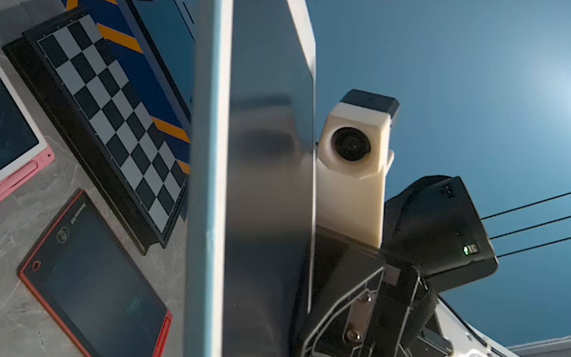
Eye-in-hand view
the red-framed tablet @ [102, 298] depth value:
49cm.
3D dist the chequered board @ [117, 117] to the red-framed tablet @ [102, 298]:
23cm.
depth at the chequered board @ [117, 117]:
57cm.
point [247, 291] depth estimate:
10cm.
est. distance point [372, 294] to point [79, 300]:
35cm.
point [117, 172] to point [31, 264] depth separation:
12cm.
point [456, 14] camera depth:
63cm.
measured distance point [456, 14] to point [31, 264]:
61cm.
